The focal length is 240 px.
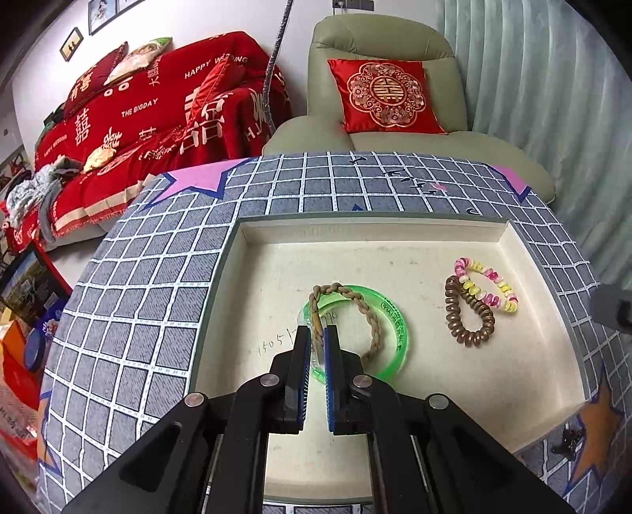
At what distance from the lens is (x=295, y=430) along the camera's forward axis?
0.065 meters

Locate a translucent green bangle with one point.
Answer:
(399, 328)

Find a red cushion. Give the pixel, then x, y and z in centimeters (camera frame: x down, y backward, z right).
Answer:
(385,97), at (-64.6, -71.9, 24.9)

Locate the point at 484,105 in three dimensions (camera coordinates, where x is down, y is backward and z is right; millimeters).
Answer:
(-804, -776, 809)

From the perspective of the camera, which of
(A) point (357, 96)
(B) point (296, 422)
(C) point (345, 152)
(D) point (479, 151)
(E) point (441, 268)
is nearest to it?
(B) point (296, 422)

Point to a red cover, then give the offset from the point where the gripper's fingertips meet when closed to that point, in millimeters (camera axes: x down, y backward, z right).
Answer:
(158, 111), offset (-969, -837, -941)

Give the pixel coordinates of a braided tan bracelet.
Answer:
(356, 305)

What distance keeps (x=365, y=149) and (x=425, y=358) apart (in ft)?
2.221

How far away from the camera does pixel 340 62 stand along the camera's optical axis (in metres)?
0.721

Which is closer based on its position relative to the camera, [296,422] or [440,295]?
[296,422]

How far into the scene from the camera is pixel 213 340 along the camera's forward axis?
15.1 centimetres

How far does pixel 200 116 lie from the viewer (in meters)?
0.604

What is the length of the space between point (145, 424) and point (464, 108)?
1433 millimetres

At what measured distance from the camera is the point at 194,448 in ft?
0.156

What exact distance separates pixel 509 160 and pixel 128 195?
1459 millimetres

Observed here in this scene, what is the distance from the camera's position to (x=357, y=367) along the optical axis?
90mm

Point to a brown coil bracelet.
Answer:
[466,316]

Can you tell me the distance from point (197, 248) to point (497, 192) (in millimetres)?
448

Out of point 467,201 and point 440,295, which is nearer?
point 440,295

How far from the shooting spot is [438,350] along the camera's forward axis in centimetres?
15.7

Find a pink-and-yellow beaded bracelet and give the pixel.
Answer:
(490,285)

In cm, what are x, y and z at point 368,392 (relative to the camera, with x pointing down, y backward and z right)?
(4.0, -7.3, 1.6)

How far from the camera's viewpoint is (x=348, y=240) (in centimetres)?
23.2
